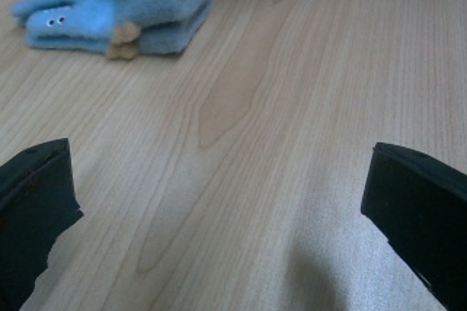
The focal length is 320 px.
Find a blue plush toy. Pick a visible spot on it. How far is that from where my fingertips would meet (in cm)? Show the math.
Where the fingertips would meet: at (216, 165), depth ~ 11.4 cm
Blue plush toy: at (74, 16), depth ~ 18.2 cm
Ahead = object depth - fingertip depth = 18.2 - 11.4 = 6.8 cm
Right of the fingertips ~ -7.6 cm
Down from the fingertips ~ -8.2 cm
Total distance = sqrt(ahead**2 + right**2 + down**2) = sqrt(6.8**2 + (-7.6)**2 + (-8.2)**2) = 13.1 cm
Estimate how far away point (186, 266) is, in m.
0.113
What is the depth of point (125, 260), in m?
0.116
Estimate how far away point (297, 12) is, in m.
0.204
